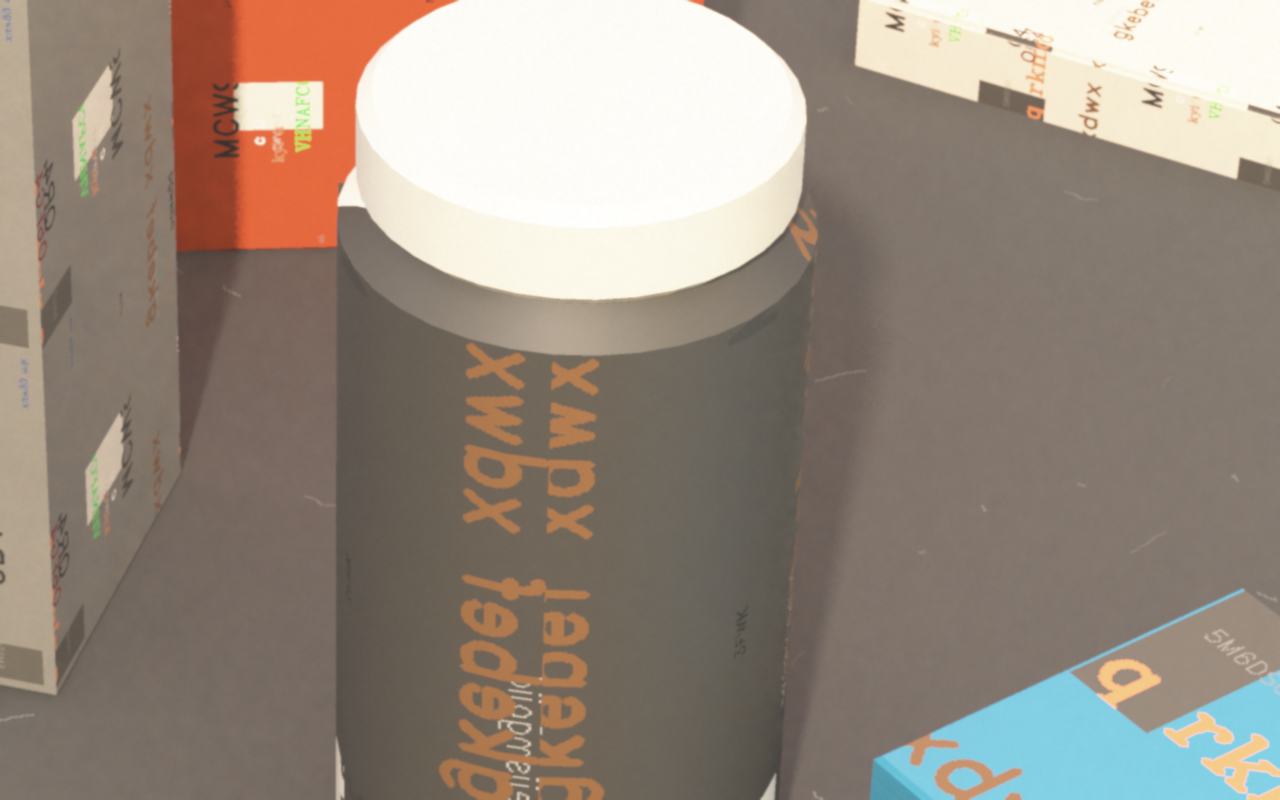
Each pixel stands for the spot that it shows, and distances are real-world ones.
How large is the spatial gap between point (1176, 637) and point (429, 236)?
12.9cm

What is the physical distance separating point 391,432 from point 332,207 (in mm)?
202

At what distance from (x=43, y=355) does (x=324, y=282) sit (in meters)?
0.14

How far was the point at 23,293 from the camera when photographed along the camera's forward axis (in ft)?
2.28

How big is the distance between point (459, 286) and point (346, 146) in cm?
21.0

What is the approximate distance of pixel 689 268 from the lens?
2.033ft

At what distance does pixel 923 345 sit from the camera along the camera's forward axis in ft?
2.71

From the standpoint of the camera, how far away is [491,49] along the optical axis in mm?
642

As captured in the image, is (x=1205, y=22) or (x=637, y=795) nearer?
(x=637, y=795)

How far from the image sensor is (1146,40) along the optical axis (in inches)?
34.65

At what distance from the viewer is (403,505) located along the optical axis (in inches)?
25.38

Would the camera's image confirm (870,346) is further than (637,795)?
Yes

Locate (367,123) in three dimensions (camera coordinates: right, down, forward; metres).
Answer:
(-0.035, -0.036, 0.628)

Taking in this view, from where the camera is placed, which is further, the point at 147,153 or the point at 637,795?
the point at 147,153

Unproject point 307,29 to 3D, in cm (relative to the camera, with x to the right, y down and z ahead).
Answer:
(-5.6, -6.3, 81.6)

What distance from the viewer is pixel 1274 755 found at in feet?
2.16

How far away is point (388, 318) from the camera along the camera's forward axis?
0.63 metres
